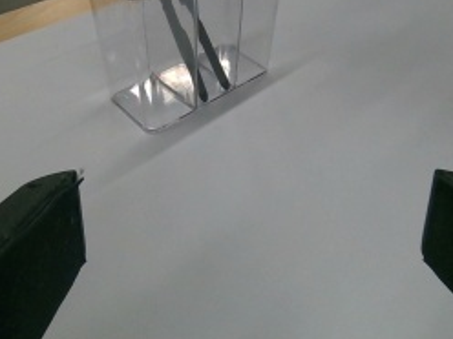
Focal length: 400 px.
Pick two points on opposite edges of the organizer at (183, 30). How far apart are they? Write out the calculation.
Physical size ≈ 13.1 cm
Edge pixels: (102, 50), (274, 15)
Size in the image = √((274 - 102)² + (50 - 15)²) = 176 px
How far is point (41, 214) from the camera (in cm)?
7.2
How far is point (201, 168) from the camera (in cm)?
26.9
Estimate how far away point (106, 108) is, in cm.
30.9
